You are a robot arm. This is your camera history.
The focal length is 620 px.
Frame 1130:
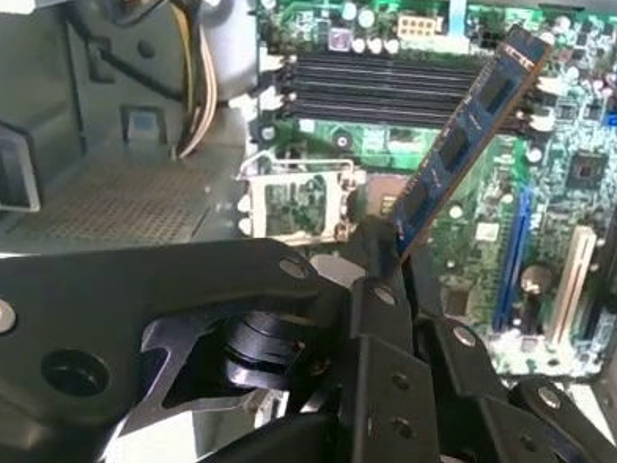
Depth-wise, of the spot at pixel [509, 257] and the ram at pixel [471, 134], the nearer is the ram at pixel [471, 134].
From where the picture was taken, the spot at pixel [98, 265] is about 0.09 m away.
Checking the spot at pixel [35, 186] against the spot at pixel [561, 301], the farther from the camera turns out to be the spot at pixel [561, 301].
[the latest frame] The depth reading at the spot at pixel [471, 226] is 0.38 m.
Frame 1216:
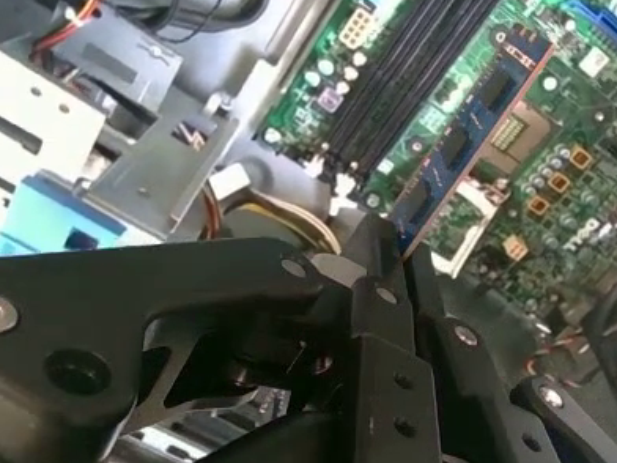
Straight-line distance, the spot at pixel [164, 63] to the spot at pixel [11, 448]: 0.27 m.
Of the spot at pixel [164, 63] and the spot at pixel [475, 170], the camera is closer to the spot at pixel [164, 63].
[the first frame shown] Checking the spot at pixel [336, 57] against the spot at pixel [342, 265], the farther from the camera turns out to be the spot at pixel [336, 57].
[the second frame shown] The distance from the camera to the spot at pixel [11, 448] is 0.07 m.
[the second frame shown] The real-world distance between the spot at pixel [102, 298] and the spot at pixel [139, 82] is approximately 0.26 m.
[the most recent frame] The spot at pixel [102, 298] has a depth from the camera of 0.08 m.
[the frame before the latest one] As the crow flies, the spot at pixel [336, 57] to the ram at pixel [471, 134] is 0.22 m.
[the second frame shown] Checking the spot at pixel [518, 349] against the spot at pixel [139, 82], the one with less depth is the spot at pixel [139, 82].
